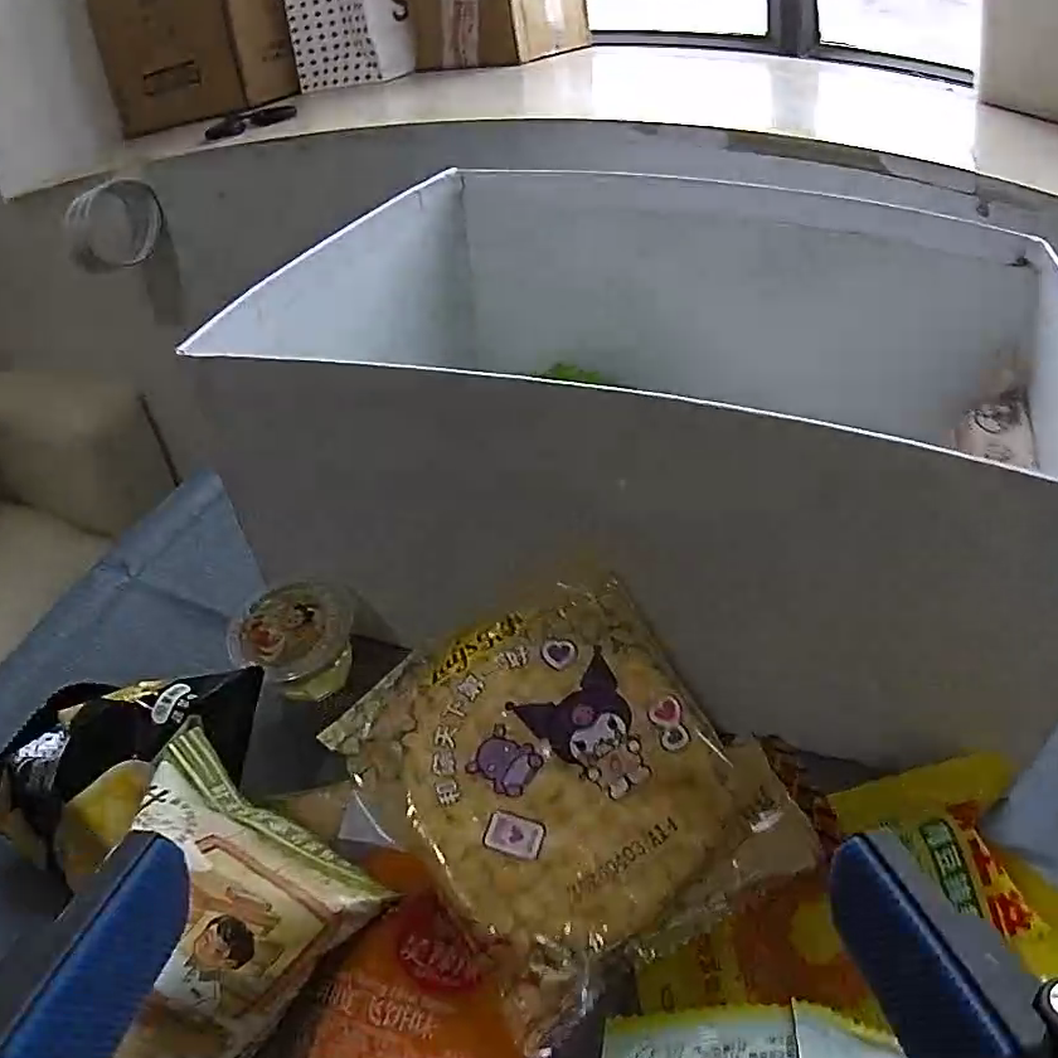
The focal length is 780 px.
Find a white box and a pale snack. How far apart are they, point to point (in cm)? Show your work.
White box: pixel (877, 593), depth ≈ 17.9 cm
Pale snack: pixel (540, 758), depth ≈ 17.4 cm
Offset in the image plane ≈ 9.4 cm
Depth offset = 17.9 - 17.4 = 0.5 cm
Total distance = √(offset in the image plane² + depth offset²) = √(9.4² + 0.5²) = 9.4 cm
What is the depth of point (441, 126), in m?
0.423
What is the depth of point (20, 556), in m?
0.799
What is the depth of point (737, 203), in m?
0.302
